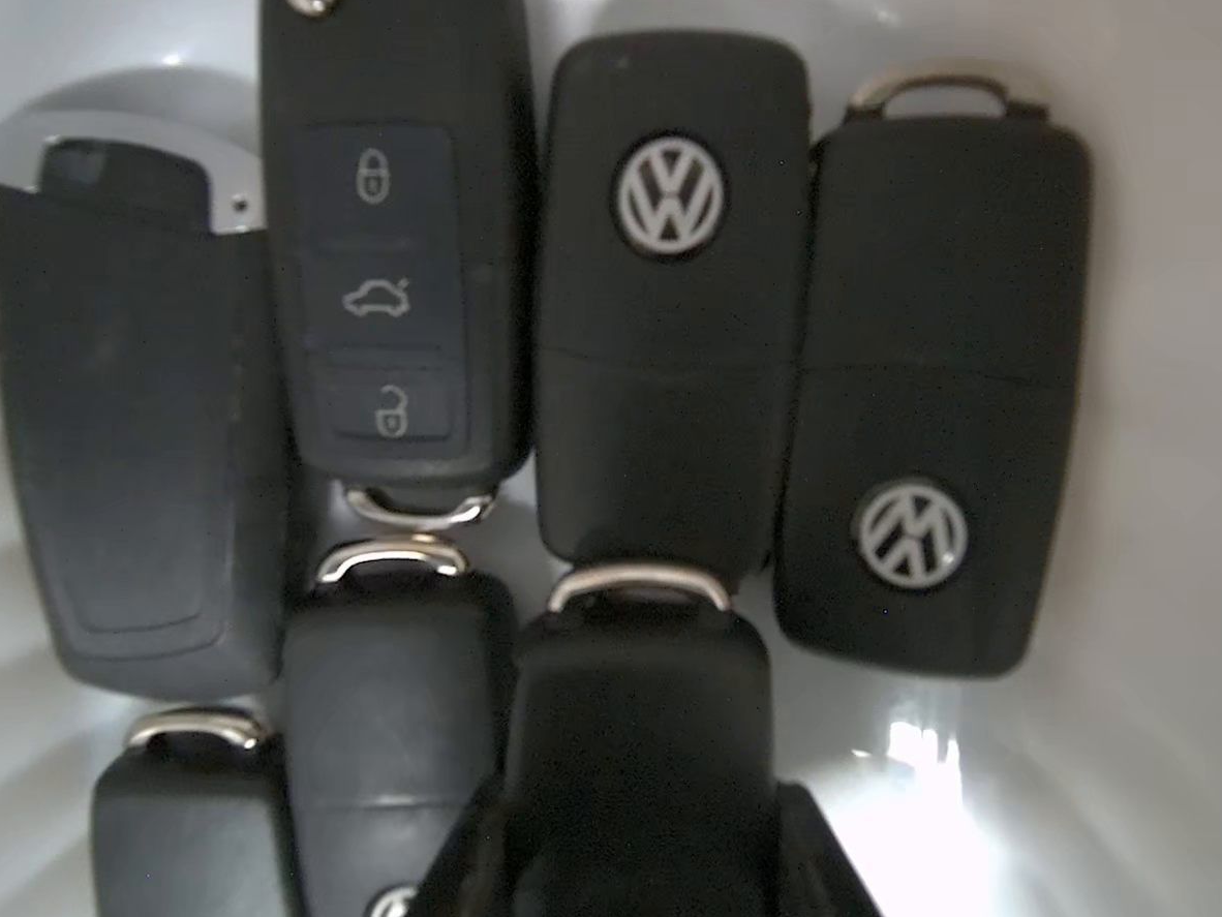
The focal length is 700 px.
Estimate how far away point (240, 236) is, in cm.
8.6
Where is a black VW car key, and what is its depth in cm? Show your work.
Location: (397, 68)
Edges: (269, 223), (535, 208)
Apparent size = √((535 − 269)² + (223 − 208)²) = 266 px
Actual size ≈ 3.2 cm
Distance = focal length × actual size ÷ apparent size = 700 × 3.2 ÷ 266 = 8.4 cm
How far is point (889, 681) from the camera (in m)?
0.102
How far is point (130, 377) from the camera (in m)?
0.087
